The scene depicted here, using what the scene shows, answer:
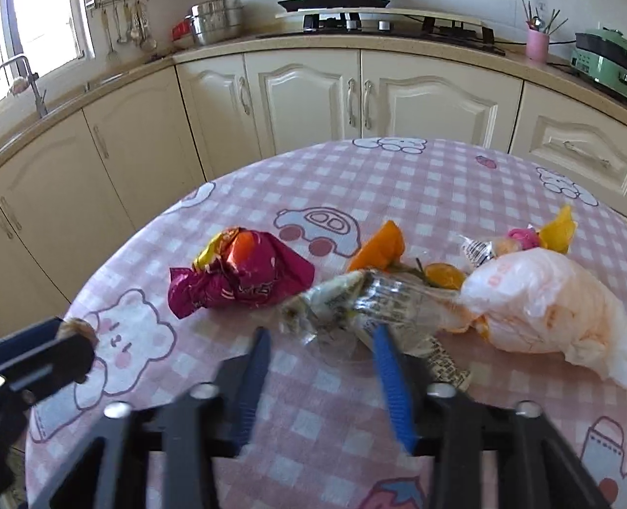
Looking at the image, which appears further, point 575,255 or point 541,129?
point 541,129

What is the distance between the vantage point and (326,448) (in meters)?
0.110

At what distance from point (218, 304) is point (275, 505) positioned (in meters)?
0.109

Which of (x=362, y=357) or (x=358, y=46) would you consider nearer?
(x=362, y=357)

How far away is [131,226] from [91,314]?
1.120m

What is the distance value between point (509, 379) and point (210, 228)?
0.219 metres

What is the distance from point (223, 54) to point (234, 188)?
87.3 cm

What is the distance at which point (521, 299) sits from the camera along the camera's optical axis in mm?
94

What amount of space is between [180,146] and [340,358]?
1.301 m

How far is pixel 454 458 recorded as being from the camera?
4.9 centimetres

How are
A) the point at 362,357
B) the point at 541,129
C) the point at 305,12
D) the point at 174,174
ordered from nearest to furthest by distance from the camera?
the point at 362,357 → the point at 541,129 → the point at 305,12 → the point at 174,174

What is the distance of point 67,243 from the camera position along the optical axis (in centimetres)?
83.9

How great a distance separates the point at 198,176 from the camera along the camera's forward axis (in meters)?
1.333

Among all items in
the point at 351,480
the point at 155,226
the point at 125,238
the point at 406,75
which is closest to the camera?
the point at 351,480

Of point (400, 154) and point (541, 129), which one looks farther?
point (541, 129)

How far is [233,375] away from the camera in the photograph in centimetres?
8.7

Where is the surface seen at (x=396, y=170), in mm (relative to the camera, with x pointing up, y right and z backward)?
(75, 74, -253)

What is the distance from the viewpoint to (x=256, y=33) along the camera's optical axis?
1170mm

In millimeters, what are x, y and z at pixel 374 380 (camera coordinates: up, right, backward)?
(-59, 29, -131)

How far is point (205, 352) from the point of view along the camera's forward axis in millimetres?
147

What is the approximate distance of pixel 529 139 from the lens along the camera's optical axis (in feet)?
1.740

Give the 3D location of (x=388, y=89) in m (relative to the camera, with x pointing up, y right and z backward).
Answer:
(0.417, 0.187, -0.658)

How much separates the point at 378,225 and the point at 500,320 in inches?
4.47
